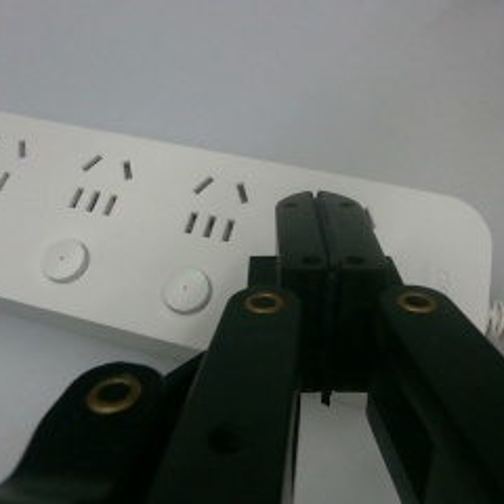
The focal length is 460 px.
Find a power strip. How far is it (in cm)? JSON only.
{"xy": [93, 229], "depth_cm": 15.1}
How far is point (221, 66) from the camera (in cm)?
21.5
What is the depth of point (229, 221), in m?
0.15
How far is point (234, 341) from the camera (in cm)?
6.6
